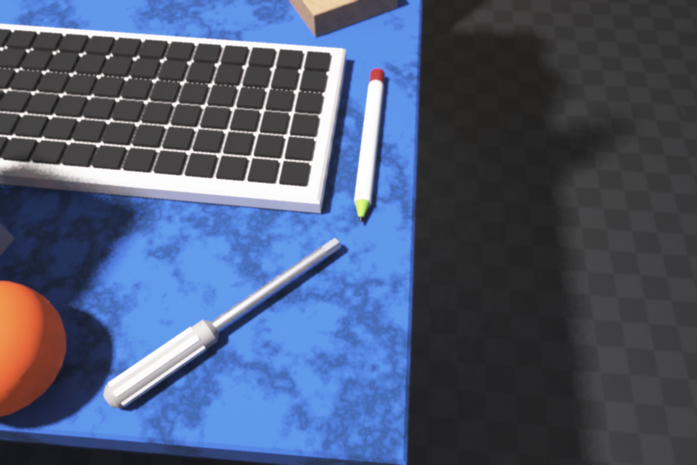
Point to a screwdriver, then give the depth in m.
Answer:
(201, 336), 0.311 m

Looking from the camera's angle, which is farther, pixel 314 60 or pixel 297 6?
pixel 297 6

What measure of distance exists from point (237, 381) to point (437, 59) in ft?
3.617

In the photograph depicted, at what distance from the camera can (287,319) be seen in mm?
331

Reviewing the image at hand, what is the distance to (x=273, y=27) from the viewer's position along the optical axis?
1.487 feet

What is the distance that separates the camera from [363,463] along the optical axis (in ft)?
0.983

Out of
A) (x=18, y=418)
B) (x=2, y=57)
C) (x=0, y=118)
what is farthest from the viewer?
(x=2, y=57)

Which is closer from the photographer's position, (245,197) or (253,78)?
(245,197)

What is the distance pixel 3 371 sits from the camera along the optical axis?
267 mm

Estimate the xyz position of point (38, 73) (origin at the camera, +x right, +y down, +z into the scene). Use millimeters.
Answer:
(-207, -107, 407)

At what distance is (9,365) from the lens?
0.269m

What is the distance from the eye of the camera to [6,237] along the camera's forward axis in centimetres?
35.3

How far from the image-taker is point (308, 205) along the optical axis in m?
0.358

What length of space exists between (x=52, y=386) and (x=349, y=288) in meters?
0.162

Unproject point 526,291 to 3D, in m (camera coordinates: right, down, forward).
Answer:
(0.295, 0.098, 1.007)

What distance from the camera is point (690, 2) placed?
1379 mm

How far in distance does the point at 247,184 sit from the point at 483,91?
0.980 metres

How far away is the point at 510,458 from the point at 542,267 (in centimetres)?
32.2
